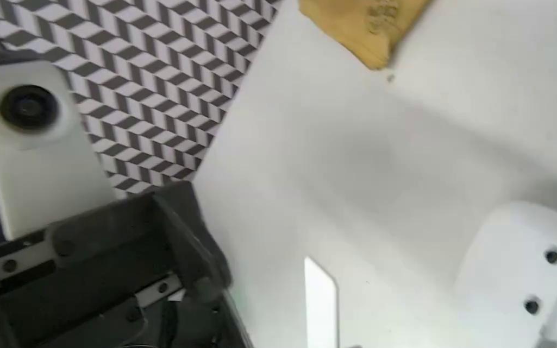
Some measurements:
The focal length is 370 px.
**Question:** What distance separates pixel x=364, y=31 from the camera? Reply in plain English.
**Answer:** Around 382 mm.

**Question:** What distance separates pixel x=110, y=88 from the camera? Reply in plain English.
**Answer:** Around 587 mm.

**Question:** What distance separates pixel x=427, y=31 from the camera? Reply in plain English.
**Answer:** Around 348 mm.

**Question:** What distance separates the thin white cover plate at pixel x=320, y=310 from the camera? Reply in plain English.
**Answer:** Around 108 mm.

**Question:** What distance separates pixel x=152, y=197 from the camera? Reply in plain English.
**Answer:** Around 232 mm.

